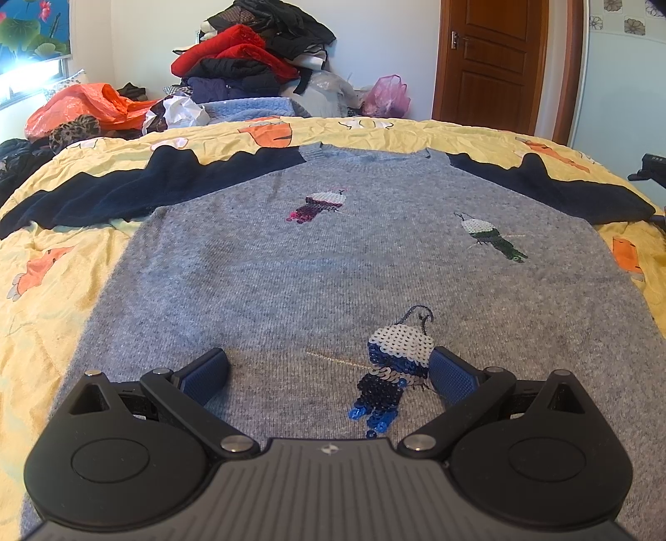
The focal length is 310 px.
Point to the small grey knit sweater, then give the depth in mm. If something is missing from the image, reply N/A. (x=316, y=266), 195 millimeters
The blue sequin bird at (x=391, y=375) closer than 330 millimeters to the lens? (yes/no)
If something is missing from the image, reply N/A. Yes.
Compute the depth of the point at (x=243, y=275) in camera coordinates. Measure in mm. 186 millimeters.
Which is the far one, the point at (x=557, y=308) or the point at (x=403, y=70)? The point at (x=403, y=70).
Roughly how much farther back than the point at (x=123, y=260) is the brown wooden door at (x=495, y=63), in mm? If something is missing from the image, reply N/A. 1444 millimeters.
